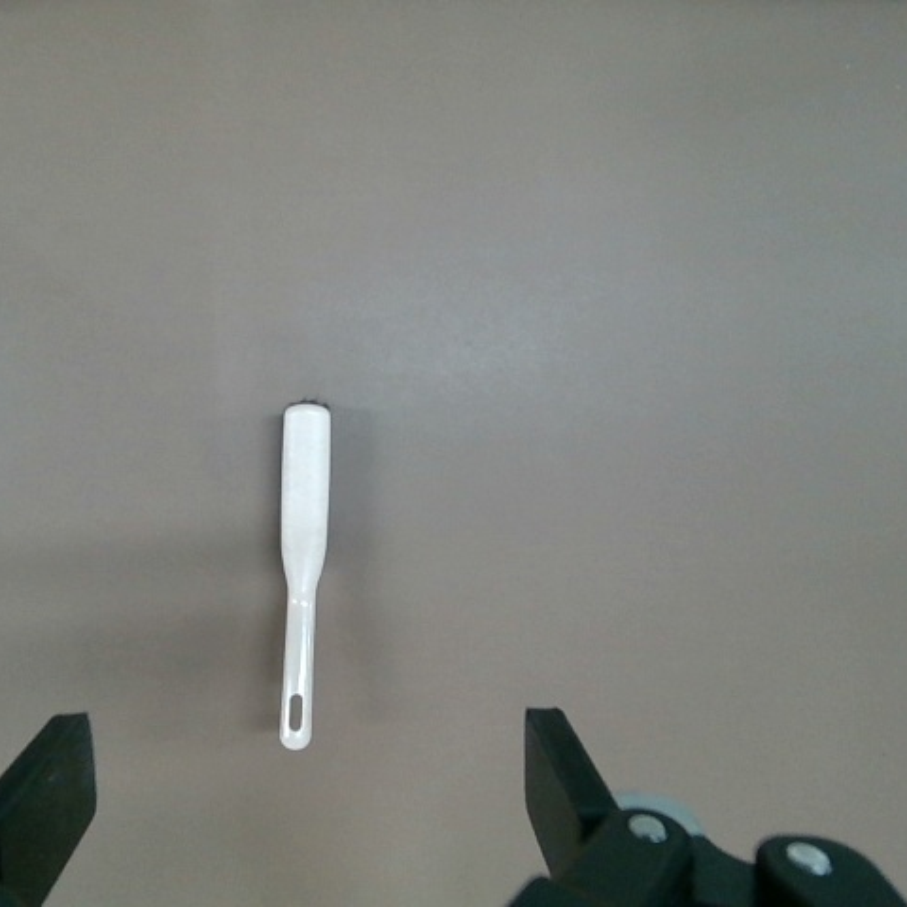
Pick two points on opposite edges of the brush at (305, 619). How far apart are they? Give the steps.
Real span: about 28.6 cm
Edges: (305, 403), (305, 747)
Span in the image = 747 - 403 = 344 px
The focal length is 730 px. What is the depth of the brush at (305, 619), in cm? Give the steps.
Distance = focal length * real span / span in the image = 730 * 28.6 / 344 = 60.7 cm
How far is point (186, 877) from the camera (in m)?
0.668
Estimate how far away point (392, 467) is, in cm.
65.3
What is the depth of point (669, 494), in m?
0.656
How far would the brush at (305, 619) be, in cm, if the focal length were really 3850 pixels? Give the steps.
Distance = focal length * real span / span in the image = 3850 * 28.6 / 344 = 320.1 cm
